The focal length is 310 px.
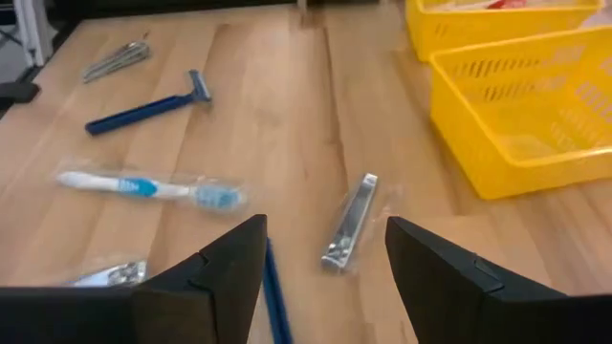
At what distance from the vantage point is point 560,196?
0.216 m

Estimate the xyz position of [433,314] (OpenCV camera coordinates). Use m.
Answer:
(0.032, 0.035, 0.076)

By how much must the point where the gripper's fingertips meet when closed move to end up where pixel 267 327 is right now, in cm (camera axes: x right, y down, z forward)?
(-3.1, 6.9, 6.8)

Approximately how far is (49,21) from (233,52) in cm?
24.6

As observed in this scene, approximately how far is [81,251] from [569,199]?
0.340m

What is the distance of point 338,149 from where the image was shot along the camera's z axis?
255 millimetres

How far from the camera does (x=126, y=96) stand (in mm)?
315

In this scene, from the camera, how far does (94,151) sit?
0.888 ft

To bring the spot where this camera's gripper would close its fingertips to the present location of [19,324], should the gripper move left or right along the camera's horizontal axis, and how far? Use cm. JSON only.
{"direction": "left", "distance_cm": 4.2}

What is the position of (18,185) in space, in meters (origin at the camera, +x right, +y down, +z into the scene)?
(-0.233, 0.010, 0.253)

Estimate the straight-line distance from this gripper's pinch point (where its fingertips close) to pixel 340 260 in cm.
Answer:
9.8

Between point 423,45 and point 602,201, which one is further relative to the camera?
point 423,45

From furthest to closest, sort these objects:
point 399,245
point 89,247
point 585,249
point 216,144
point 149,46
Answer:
point 149,46
point 216,144
point 89,247
point 585,249
point 399,245

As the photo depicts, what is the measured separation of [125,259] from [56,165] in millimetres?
125

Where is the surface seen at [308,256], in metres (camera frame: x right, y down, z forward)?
(0.003, 0.054, 0.202)

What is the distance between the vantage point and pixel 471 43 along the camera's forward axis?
29.3 centimetres

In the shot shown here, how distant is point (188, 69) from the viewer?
337 mm

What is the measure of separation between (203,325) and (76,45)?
0.464 meters

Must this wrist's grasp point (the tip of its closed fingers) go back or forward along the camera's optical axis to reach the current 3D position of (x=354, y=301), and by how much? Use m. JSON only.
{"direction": "forward", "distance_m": 0.074}

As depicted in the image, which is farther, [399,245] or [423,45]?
[423,45]

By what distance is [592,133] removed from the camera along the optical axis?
0.244 m

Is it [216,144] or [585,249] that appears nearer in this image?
[585,249]

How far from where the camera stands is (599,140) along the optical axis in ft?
0.786

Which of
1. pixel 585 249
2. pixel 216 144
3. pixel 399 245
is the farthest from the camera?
pixel 216 144

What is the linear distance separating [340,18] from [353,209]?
0.271 m

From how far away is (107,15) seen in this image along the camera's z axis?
0.424m

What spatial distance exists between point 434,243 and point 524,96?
0.862ft
